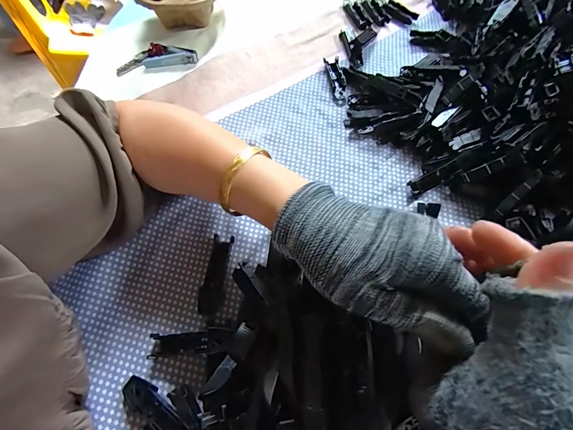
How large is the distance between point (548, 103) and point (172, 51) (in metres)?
0.404

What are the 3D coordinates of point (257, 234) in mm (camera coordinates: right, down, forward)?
(-27, 18, 293)

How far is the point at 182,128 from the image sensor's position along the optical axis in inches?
9.16

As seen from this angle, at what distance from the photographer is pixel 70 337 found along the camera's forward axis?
212 millimetres

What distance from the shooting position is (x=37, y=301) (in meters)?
0.175

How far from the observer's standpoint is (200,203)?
0.308m

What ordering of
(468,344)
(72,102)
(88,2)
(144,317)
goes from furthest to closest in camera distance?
(88,2)
(144,317)
(72,102)
(468,344)

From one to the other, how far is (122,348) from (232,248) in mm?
117

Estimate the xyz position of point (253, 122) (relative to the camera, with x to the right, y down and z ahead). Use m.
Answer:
(-0.037, -0.103, 0.352)

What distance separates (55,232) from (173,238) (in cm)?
9.8

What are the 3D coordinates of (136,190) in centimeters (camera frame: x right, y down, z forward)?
(-11.5, -1.9, 24.2)

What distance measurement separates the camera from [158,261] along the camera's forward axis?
0.928 feet

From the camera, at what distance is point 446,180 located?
0.992ft

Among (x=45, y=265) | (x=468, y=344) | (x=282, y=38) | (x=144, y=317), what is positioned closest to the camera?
(x=468, y=344)

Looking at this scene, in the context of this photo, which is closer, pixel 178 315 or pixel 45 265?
pixel 45 265

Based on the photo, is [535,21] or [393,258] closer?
[393,258]

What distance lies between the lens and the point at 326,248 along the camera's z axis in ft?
0.537

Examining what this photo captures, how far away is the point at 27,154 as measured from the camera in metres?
0.200

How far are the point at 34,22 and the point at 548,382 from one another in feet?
4.825

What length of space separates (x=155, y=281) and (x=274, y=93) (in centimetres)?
24.7

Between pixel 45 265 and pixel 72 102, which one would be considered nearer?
pixel 45 265

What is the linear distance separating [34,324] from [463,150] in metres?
0.359

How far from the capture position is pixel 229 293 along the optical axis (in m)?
0.270
